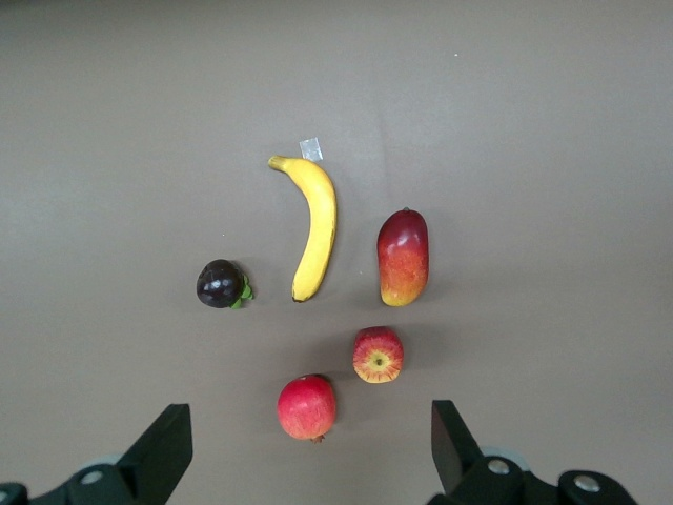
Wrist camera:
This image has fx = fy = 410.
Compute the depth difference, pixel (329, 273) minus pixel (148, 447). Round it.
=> 43 cm
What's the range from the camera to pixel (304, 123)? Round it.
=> 52 cm
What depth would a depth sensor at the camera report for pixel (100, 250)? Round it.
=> 56 cm
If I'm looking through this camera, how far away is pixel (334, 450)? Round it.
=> 58 cm
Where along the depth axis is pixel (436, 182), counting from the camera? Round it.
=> 52 cm
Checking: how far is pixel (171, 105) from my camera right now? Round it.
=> 53 cm
